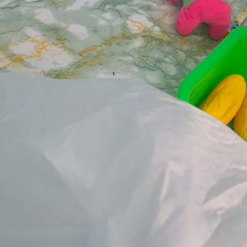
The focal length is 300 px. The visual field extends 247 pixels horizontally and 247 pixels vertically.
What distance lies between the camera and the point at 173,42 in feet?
1.727

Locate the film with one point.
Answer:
(107, 190)

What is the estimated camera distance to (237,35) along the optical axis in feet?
1.433

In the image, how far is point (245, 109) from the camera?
1.475 ft

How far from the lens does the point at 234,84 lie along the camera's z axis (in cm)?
45.3

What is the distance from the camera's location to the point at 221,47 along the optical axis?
418 millimetres

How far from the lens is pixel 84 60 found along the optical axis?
450mm

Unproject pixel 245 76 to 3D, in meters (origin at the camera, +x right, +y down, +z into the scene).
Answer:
(0.210, -0.076, 0.507)

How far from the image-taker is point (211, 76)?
42.2cm

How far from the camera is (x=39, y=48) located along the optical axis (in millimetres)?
433

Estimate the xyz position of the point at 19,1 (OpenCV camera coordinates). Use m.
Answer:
(-0.156, -0.173, 0.458)
